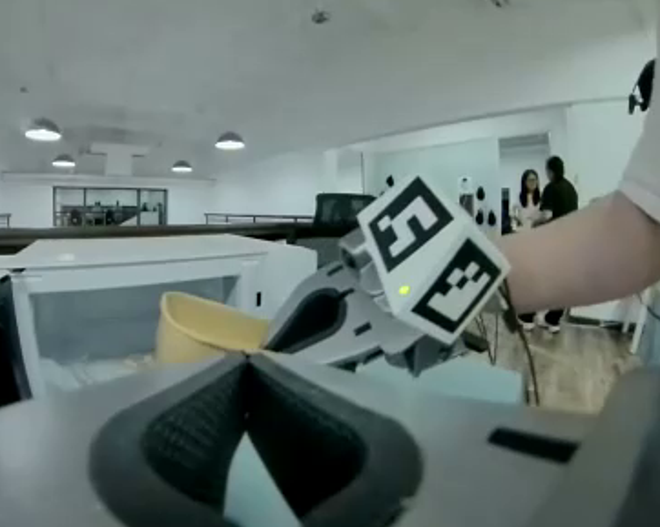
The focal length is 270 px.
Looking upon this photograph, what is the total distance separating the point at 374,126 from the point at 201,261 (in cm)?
384.7

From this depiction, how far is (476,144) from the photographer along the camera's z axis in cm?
431.0

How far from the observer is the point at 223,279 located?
0.424 m

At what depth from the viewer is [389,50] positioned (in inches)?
122.15

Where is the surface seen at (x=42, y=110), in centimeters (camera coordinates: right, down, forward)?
(-486.4, -256.4, 259.6)

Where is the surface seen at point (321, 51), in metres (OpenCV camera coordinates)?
(0.041, -3.079, 3.380)

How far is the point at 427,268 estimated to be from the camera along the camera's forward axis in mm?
152

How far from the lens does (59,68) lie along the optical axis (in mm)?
1981

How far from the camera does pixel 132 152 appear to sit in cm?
467.9

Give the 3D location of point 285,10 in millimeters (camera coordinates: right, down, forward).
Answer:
(-346, -2969, 2414)

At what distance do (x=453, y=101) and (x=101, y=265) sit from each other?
3.726 metres

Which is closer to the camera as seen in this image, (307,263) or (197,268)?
(197,268)

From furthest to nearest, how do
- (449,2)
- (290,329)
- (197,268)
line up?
(449,2), (197,268), (290,329)

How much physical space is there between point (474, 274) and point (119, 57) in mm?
4587

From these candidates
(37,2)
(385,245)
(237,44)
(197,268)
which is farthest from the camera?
(237,44)

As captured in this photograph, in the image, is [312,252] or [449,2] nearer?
[312,252]

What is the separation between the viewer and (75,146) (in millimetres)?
3777

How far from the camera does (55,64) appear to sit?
1.881 meters

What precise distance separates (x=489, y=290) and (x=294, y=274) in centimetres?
30.5

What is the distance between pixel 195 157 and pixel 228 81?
98.68 inches

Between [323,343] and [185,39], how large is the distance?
13.639 feet

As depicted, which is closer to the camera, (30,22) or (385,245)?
(385,245)

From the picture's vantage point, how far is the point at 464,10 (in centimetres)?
245.5
